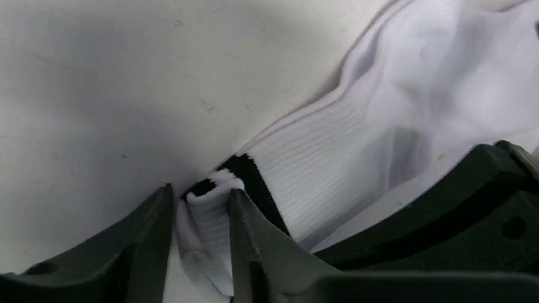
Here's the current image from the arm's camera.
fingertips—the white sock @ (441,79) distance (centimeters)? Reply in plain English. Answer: Distance from the fingertips to the white sock @ (441,79): 14cm.
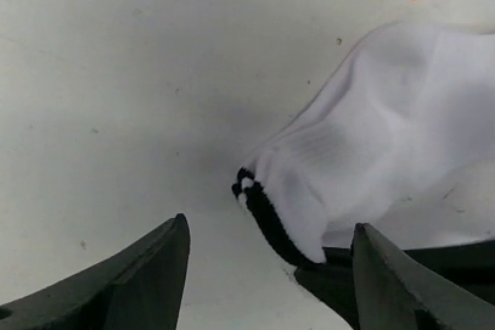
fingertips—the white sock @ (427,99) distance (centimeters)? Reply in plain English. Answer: Distance from the fingertips to the white sock @ (427,99): 14cm.
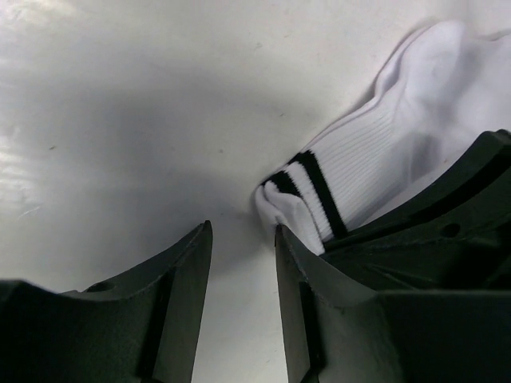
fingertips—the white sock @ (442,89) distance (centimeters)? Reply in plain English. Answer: Distance from the fingertips to the white sock @ (442,89): 17cm.
